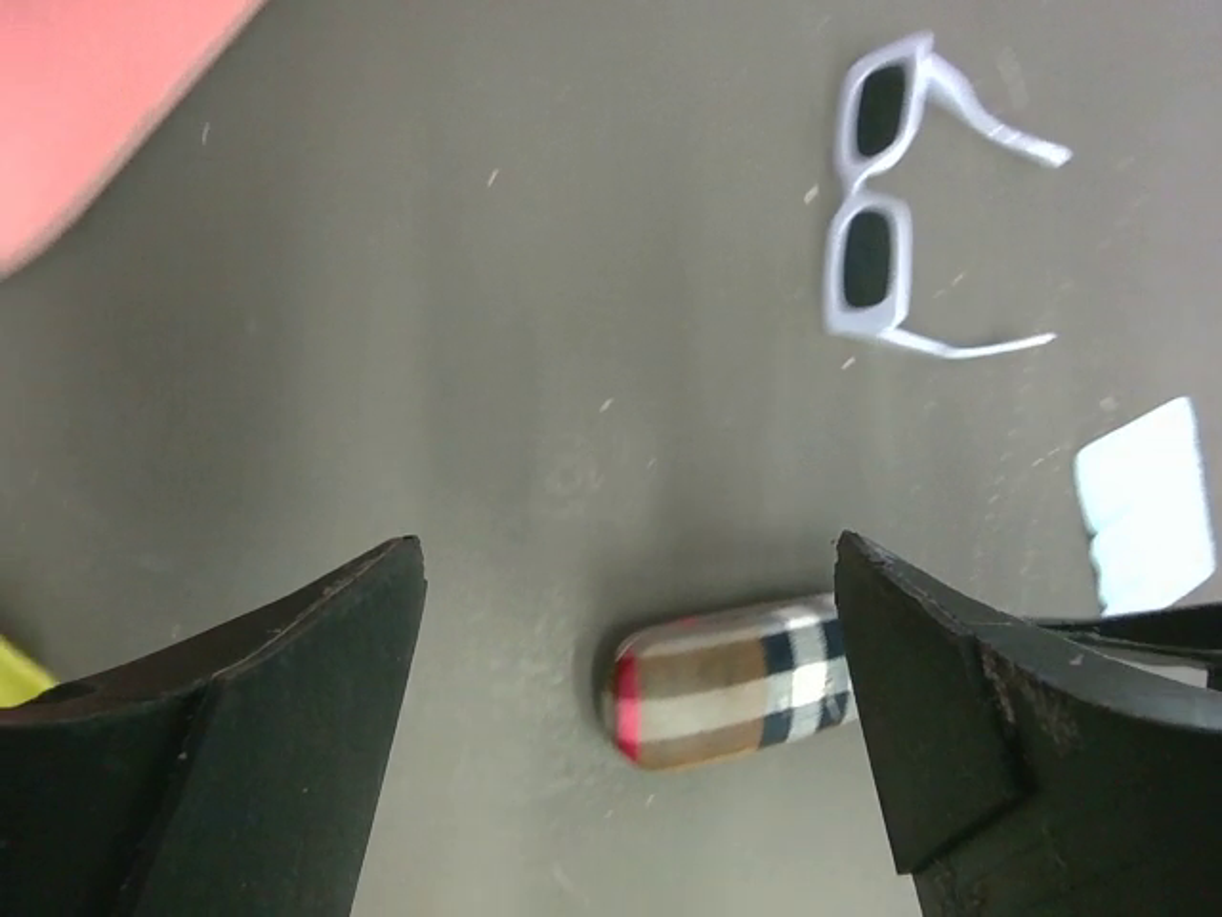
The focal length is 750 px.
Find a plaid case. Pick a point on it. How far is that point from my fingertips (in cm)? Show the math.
Where the fingertips would meet: pixel (625, 556), depth ≈ 14.9 cm
Plaid case: pixel (745, 679), depth ≈ 32.5 cm
Forward = object depth - fingertip depth = 32.5 - 14.9 = 17.6 cm
Right of the fingertips ≈ 5.3 cm
Down from the fingertips ≈ 7.7 cm
Straight-line distance = √(forward² + right² + down²) = √(17.6² + 5.3² + 7.7²) = 19.9 cm
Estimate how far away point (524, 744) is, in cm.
32.1
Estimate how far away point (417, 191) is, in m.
0.30
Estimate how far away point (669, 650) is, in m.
0.32
